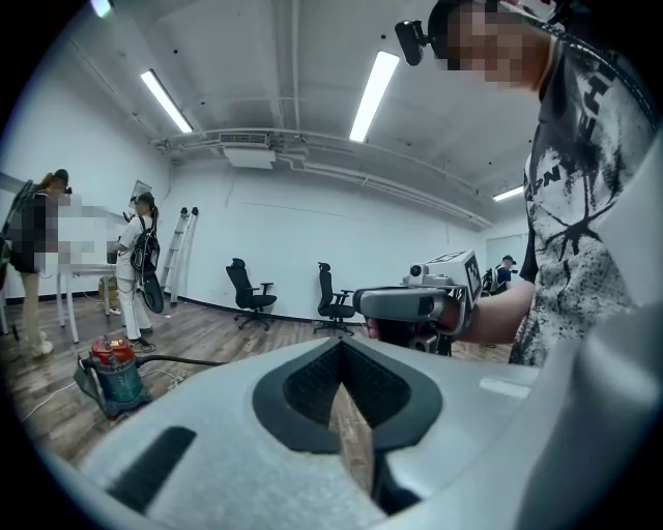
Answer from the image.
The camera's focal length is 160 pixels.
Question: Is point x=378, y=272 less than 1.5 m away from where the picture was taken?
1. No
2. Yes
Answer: 1

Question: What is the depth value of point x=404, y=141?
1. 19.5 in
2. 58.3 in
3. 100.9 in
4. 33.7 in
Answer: 3

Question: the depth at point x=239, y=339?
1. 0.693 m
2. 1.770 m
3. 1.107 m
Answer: 2

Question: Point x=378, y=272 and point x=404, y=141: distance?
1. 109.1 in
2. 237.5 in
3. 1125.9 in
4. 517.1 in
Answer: 1

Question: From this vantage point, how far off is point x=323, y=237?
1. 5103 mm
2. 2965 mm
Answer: 2

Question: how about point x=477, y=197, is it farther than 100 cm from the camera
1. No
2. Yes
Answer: 2

